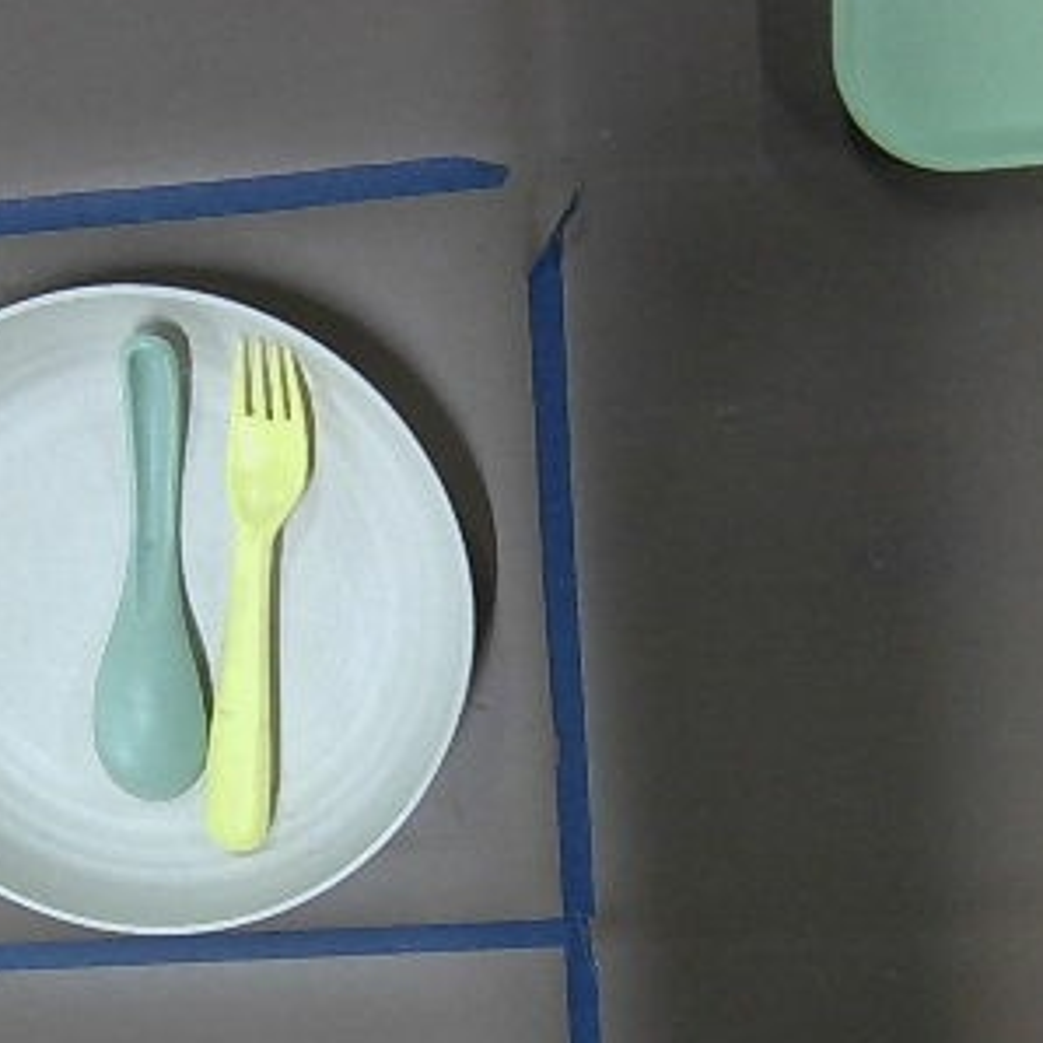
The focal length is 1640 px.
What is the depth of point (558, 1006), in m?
0.539
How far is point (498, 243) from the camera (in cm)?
47.2
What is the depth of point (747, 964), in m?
0.528
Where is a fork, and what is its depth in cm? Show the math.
Location: (264, 470)
Edges: (229, 848), (280, 343)
Apparent size = √((280 - 229)² + (848 - 343)²) = 508 px
Real size ≈ 16.0 cm
Depth = focal length · real size / apparent size = 1640 · 16.0 / 508 = 51.7 cm
